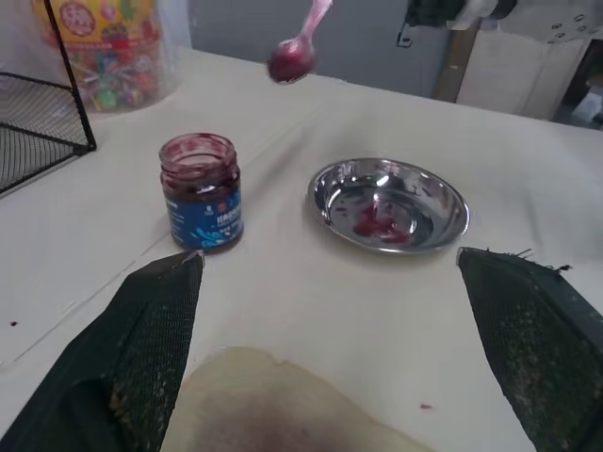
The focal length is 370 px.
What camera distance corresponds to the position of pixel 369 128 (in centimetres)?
49.2

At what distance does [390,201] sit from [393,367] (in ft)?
0.563

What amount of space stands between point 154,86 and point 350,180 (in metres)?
0.327

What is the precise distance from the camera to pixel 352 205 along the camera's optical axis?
1.146ft

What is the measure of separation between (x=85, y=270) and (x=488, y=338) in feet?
0.899

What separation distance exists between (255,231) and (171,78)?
35.3cm

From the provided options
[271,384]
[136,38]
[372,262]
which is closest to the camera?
[271,384]

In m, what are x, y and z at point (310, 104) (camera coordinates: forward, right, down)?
(0.545, 0.014, -0.184)

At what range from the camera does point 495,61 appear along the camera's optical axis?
87.9cm

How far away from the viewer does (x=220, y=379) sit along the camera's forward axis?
0.202 meters

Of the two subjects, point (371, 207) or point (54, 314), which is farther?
point (371, 207)

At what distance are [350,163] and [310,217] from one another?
0.239 ft

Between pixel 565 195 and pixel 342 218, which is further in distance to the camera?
pixel 565 195

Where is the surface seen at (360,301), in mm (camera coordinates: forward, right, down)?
(263, 42, 52)

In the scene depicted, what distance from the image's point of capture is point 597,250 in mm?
324

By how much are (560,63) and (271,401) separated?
0.990m

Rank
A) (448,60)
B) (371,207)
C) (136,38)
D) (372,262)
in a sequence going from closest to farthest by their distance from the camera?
(372,262) < (371,207) < (136,38) < (448,60)

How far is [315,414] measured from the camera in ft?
0.626

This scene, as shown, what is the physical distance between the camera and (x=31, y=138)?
1.383 ft

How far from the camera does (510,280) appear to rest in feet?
0.257

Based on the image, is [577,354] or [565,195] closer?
[577,354]

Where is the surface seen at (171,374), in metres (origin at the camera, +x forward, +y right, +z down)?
(0.077, -0.027, 0.030)

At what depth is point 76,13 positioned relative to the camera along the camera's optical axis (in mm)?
411
